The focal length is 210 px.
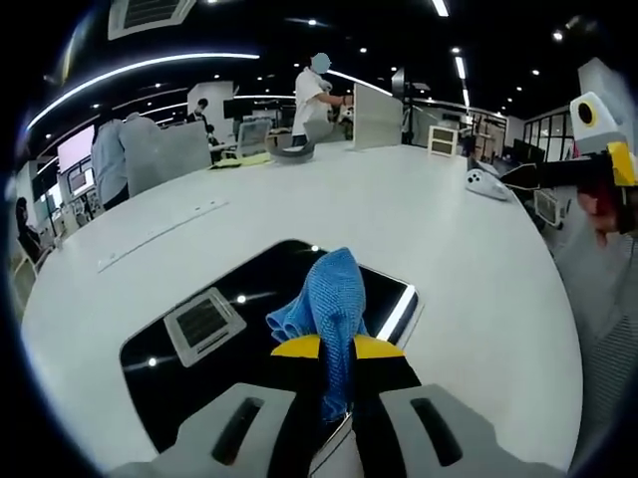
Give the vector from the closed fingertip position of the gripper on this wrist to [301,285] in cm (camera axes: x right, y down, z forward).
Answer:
(-2.3, -1.5, 5.3)

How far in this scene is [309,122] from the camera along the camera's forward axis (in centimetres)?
134.8

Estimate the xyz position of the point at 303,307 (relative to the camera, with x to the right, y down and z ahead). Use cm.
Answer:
(-1.7, 3.8, 12.3)

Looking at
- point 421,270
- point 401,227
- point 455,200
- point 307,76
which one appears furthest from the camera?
point 307,76

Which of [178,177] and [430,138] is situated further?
[430,138]

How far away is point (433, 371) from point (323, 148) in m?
1.12

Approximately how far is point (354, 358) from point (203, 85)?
6395 millimetres

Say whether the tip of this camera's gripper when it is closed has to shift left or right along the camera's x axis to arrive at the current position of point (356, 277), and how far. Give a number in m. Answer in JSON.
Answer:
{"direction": "right", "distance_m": 0.019}

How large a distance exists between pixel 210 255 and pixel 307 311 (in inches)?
6.59

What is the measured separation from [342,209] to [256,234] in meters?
0.14

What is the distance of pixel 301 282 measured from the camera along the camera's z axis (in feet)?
0.59

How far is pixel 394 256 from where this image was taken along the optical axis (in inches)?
8.66

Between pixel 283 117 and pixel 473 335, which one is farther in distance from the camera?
pixel 283 117

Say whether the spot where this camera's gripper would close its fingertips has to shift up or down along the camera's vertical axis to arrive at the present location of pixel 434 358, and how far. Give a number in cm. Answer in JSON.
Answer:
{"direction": "down", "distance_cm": 2.9}

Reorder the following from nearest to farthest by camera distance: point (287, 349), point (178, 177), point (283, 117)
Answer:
point (287, 349) → point (178, 177) → point (283, 117)

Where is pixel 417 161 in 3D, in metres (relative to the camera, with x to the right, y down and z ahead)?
(0.359, -0.343, 0.781)

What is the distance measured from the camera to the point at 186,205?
1.242ft

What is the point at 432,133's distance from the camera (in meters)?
1.08

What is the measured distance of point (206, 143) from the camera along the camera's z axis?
2.749 ft

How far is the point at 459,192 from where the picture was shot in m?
0.44

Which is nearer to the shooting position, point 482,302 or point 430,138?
point 482,302

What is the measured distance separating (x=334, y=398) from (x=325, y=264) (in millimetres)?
89

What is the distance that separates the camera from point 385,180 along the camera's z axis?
1.584 ft

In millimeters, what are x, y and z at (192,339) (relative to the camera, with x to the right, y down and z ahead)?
(-104, 72, 121)

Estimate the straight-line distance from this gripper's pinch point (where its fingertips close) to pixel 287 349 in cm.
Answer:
4.2

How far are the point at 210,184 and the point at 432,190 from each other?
1.910 ft

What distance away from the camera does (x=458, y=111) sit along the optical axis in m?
4.46
